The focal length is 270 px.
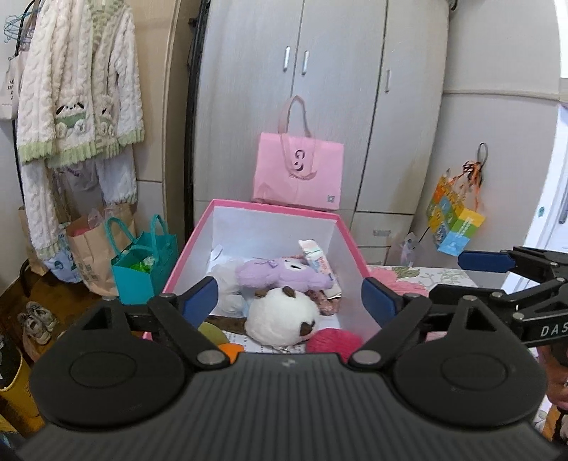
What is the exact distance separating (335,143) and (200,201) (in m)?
0.590

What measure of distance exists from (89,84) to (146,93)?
34.6 centimetres

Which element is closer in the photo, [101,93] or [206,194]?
[101,93]

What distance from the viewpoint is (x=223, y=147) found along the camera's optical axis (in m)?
0.981

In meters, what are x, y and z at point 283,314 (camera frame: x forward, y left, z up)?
(0.269, 0.004, -0.101)

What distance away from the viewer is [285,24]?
80.1cm

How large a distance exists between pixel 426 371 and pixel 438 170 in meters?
1.264

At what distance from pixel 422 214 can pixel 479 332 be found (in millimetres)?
1281

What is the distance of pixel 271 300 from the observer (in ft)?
0.922

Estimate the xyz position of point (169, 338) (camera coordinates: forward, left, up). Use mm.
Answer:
(70, 36, -37)

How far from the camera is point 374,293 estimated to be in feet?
0.404

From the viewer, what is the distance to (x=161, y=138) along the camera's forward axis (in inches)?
40.42

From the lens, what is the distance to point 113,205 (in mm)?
980

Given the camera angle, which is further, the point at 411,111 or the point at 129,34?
the point at 411,111

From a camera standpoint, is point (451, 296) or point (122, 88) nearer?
point (451, 296)

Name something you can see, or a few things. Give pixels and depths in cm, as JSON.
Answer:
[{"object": "grey wardrobe", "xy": [337, 89], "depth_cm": 93.9}, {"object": "tissue pack", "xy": [318, 259], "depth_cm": 33.5}, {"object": "purple plush", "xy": [280, 273], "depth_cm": 30.8}, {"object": "pink tote bag", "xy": [298, 170], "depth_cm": 94.2}, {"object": "pink box", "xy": [338, 254], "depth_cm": 39.1}, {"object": "teal bag", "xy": [144, 264], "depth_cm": 91.7}]

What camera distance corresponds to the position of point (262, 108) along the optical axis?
93.8 cm

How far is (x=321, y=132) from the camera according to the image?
100.7cm
